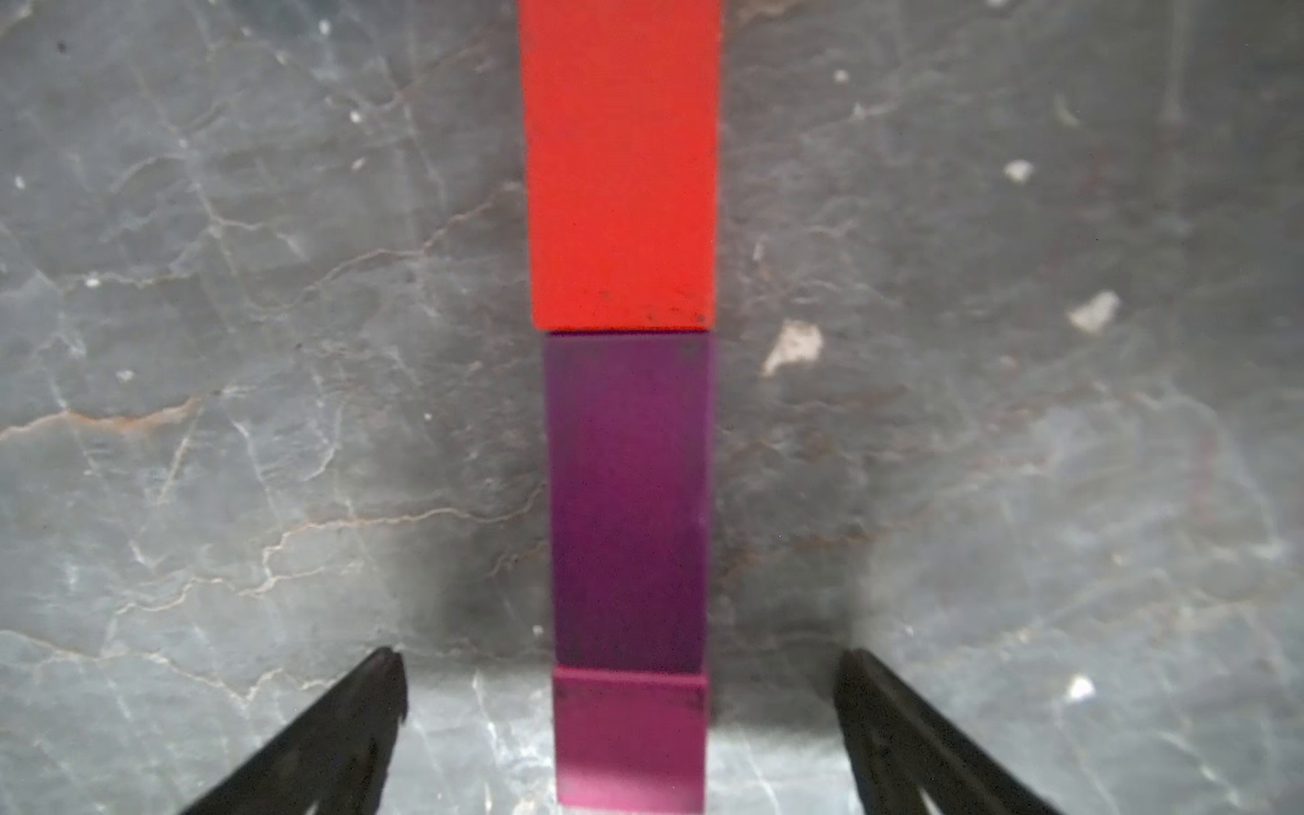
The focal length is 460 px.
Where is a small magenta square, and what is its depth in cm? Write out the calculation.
Pixel: (629, 734)
Endpoints: (555, 735), (706, 746)
Size in the image = sqrt((706 - 555)**2 + (746 - 735)**2) = 151 px
True size ~ 2.9 cm
Distance from the camera = focal length * true size / size in the image = 460 * 2.9 / 151 = 8.8 cm
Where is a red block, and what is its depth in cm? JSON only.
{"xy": [621, 161], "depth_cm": 6.8}
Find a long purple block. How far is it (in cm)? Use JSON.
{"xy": [627, 501], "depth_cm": 7.8}
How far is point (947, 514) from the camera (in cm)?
8.9
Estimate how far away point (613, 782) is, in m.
0.09
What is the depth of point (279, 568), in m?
0.10
